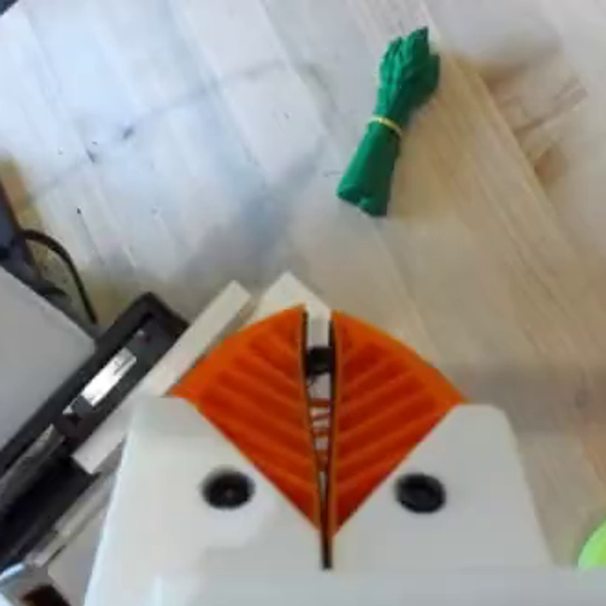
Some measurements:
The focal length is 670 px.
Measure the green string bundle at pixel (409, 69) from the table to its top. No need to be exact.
1 inch.
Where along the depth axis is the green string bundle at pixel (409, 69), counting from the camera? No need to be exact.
14 inches.
